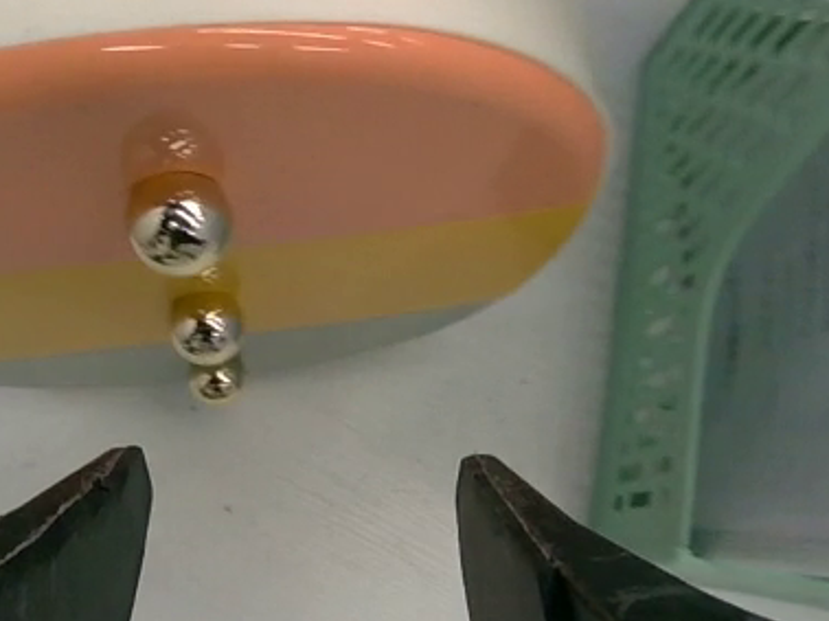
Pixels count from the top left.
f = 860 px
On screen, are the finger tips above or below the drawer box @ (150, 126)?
below
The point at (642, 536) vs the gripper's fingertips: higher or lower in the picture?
lower
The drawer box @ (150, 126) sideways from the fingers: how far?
left by 1.1 inches
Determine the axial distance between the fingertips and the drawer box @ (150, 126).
2.2 inches
